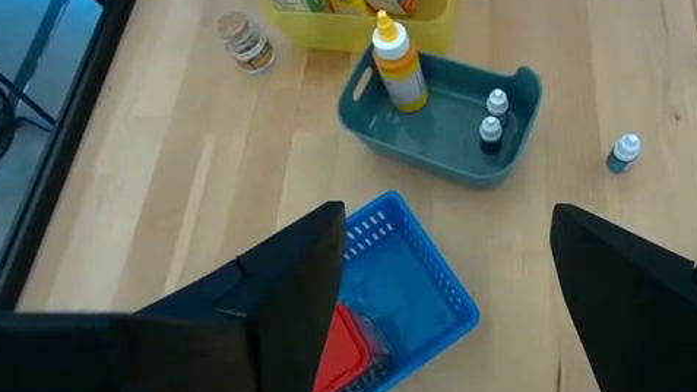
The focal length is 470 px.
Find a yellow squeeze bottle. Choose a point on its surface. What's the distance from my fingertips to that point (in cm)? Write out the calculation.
Where the fingertips would meet: pixel (447, 223), depth ≈ 11.0 cm
Yellow squeeze bottle: pixel (395, 66), depth ≈ 38.0 cm
Forward = object depth - fingertip depth = 38.0 - 11.0 = 27.0 cm
Right of the fingertips ≈ -1.7 cm
Down from the fingertips ≈ -7.9 cm
Distance = √(forward² + right² + down²) = √(27.0² + (-1.7)² + (-7.9)²) = 28.2 cm
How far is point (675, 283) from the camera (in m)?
0.068
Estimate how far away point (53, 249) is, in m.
0.451
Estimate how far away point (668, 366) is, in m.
0.066
